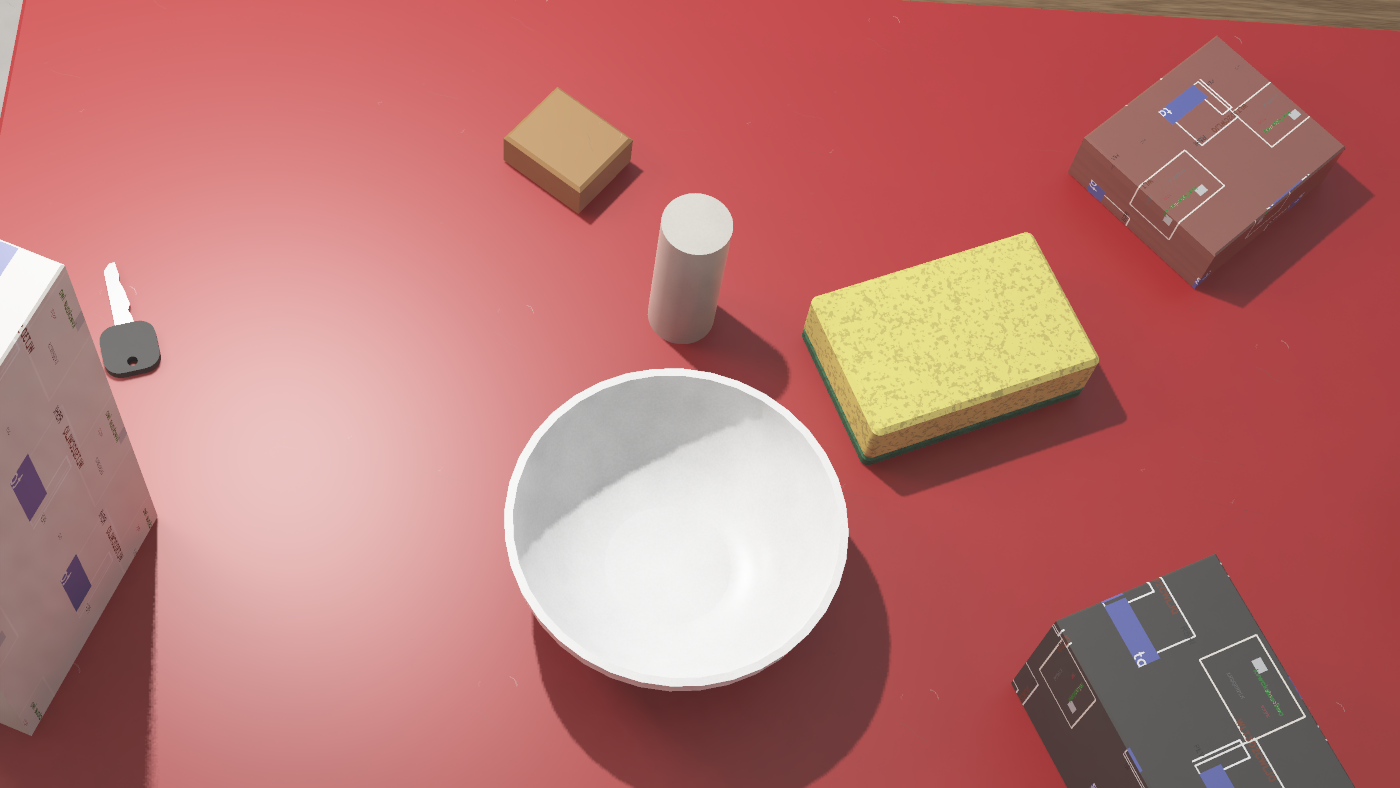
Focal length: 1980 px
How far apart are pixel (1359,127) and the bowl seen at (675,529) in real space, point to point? I'd say 363 mm.
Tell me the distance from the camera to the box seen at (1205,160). Roughly 817 mm.
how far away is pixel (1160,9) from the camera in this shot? About 1255 mm.
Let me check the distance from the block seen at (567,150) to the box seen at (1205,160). The distance is about 263 mm.
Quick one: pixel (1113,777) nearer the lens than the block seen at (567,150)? Yep
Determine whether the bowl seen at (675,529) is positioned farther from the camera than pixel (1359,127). Nope
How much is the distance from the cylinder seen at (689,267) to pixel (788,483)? I'd say 88 mm.
